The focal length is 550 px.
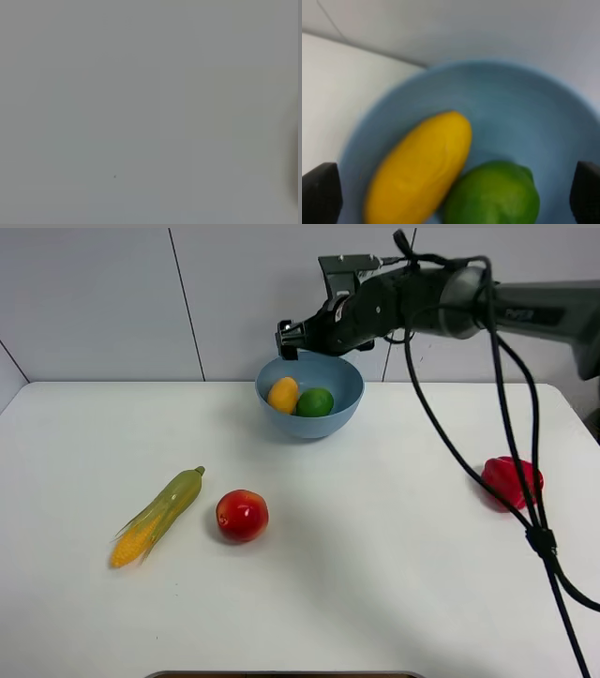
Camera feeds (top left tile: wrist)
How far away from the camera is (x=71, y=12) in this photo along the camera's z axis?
1.180ft

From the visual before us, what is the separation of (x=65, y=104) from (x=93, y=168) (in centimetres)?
4.5

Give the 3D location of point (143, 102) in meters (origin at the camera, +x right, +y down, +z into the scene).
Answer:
(-0.003, -0.006, 0.331)

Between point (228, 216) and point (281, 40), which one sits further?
point (281, 40)

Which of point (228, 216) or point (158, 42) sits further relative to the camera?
point (158, 42)

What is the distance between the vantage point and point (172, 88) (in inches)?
13.20

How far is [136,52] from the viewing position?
0.347 m

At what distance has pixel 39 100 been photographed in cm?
33.2

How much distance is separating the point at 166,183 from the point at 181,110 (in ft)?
0.152

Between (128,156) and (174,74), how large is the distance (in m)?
0.061

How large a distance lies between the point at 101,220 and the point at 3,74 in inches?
4.35

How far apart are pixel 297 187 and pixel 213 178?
47 mm

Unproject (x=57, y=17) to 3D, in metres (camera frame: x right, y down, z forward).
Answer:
(-0.059, -0.061, 0.358)

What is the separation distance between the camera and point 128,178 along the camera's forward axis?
0.309 meters

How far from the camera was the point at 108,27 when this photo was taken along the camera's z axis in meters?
0.355

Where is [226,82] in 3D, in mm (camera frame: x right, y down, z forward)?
(48, -18, 337)

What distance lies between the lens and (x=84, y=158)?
1.032 ft

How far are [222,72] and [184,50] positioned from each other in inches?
1.10

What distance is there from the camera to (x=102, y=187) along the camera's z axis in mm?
307

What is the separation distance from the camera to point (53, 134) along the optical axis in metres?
0.321
